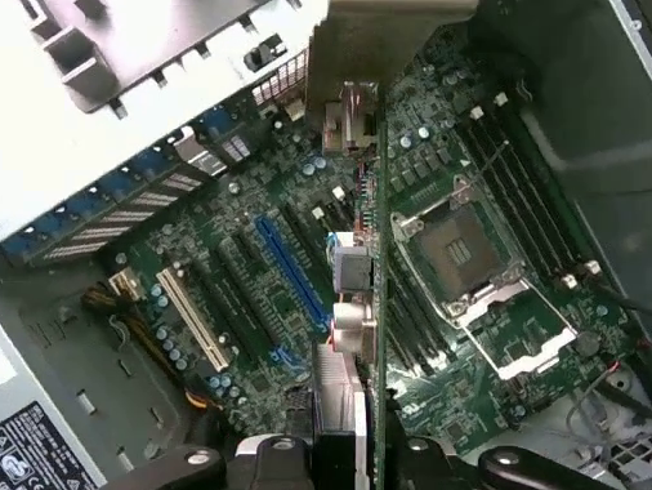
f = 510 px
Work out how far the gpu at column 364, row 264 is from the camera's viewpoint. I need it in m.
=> Roughly 0.136 m.
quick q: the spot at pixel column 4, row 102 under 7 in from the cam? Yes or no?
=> no
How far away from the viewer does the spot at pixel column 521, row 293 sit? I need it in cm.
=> Around 38.6 cm.
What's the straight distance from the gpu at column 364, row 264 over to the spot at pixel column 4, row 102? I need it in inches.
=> Close to 14.9 in.
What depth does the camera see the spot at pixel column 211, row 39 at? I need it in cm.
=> I'd estimate 39.3 cm.
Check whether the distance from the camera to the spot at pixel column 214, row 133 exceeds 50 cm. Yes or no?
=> no
